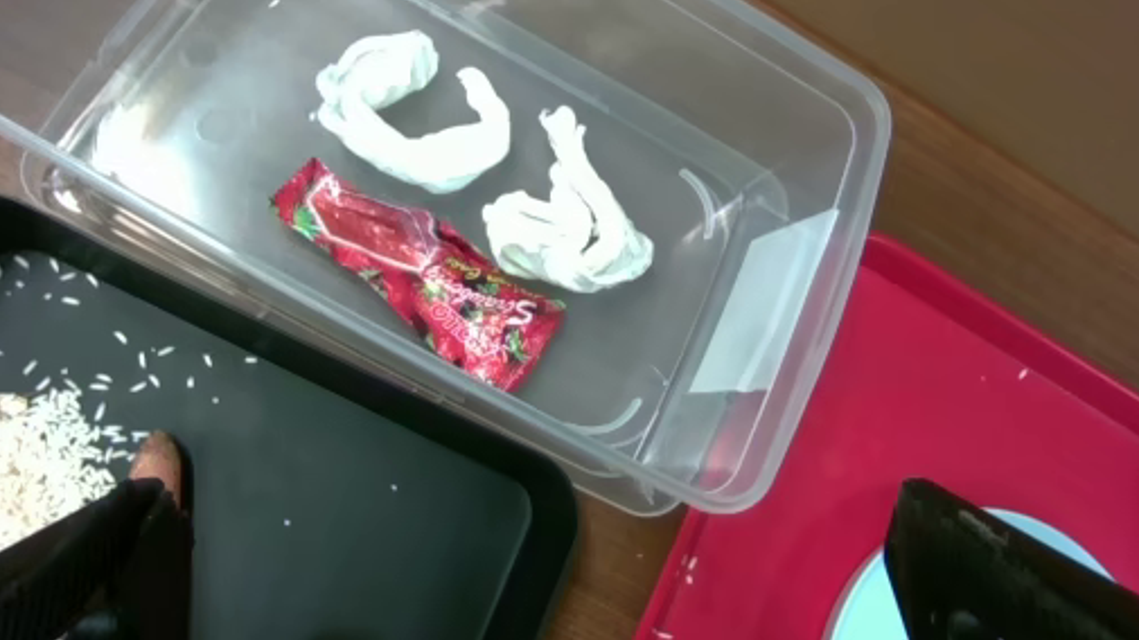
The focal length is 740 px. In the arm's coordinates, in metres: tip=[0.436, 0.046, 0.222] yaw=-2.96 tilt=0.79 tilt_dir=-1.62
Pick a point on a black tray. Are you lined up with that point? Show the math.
Black tray: pixel (389, 519)
Spot straight below the gripper: (411, 500)
Gap right in the picture ≈ -0.009 m
Gap up in the picture ≈ -0.008 m
Picture right, in the arm's axes = (cos(yaw), sin(yaw)) = (cos(-2.96), sin(-2.96)) = (-0.984, -0.181)
Picture up, in the arm's axes = (-sin(yaw), cos(yaw)) = (0.181, -0.984)
Move = gap right * picture right + gap up * picture up = -0.009 * (-0.984, -0.181) + (-0.008) * (0.181, -0.984) = (0.007, 0.010) m
Target = tip + move = (0.436, 0.046) + (0.007, 0.010) = (0.443, 0.056) m
Length of the move = sqrt(0.007^2 + 0.010^2) = 0.012 m
Lined up (within 0.02 m)? 0.012 < 0.02, so yes
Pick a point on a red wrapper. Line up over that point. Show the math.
Red wrapper: pixel (479, 316)
Spot straight below the gripper: (411, 500)
Gap right in the picture ≈ 0.024 m
Gap up in the picture ≈ 0.077 m
Picture right, in the arm's axes = (cos(yaw), sin(yaw)) = (cos(-2.96), sin(-2.96)) = (-0.984, -0.181)
Picture up, in the arm's axes = (-sin(yaw), cos(yaw)) = (0.181, -0.984)
Move = gap right * picture right + gap up * picture up = 0.024 * (-0.984, -0.181) + 0.077 * (0.181, -0.984) = (-0.010, -0.080) m
Target = tip + move = (0.436, 0.046) + (-0.010, -0.080) = (0.426, -0.034) m
Length of the move = sqrt((-0.010)^2 + (-0.080)^2) = 0.081 m
Lined up to begin with (within 0.02 m)? 0.081 >= 0.02, so no
